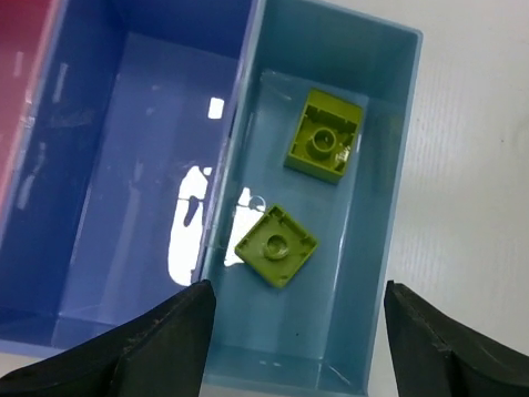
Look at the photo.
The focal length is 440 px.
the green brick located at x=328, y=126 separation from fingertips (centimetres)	11.9
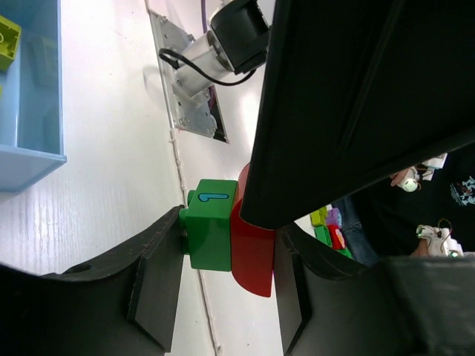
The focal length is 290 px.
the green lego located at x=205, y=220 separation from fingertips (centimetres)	2.7
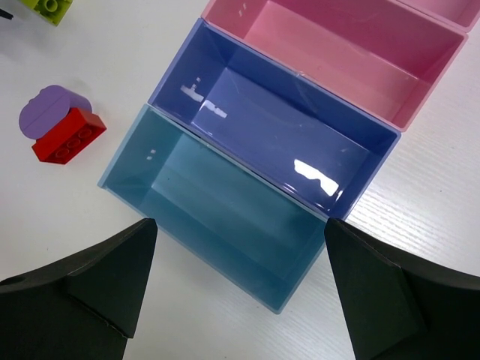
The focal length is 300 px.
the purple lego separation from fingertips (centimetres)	25.3
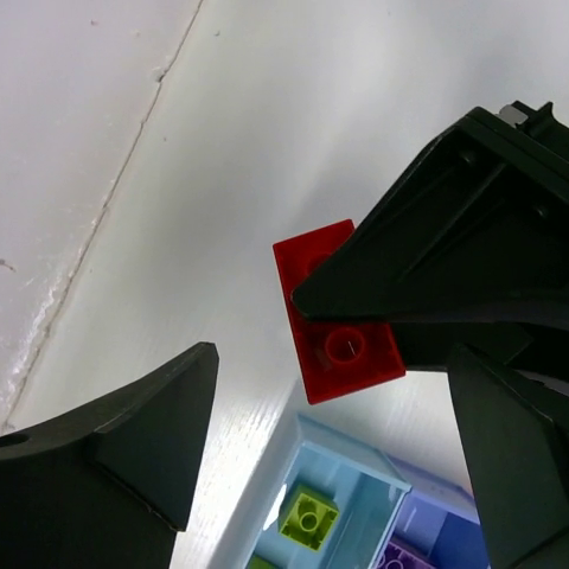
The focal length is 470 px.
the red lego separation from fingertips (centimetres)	0.5
